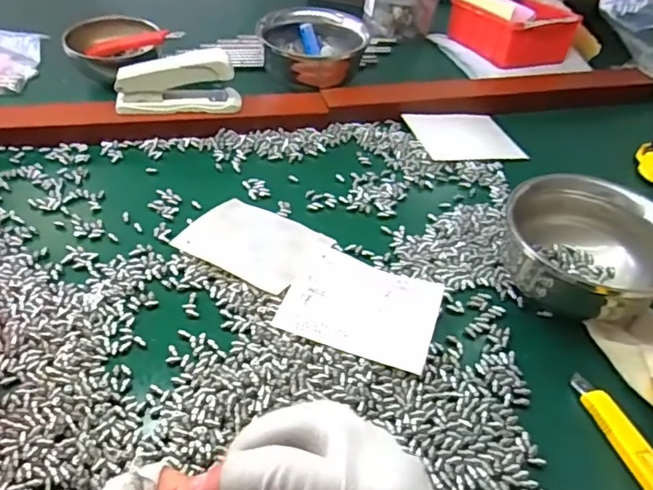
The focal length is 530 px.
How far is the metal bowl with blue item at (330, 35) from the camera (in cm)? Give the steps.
Edge pixels: (255, 34), (370, 34)
Actual span ≈ 13.1 cm
Span in the image = 370 − 255 = 115 px
Distance = focal length × actual span ÷ span in the image = 530 × 13.1 ÷ 115 = 60.4 cm
